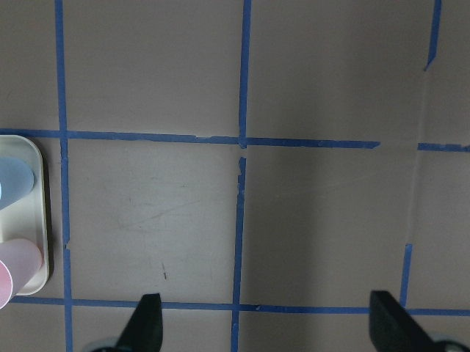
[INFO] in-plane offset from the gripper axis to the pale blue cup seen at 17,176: Left by 0.285 m, up by 0.029 m
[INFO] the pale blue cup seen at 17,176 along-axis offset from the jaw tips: 0.260 m
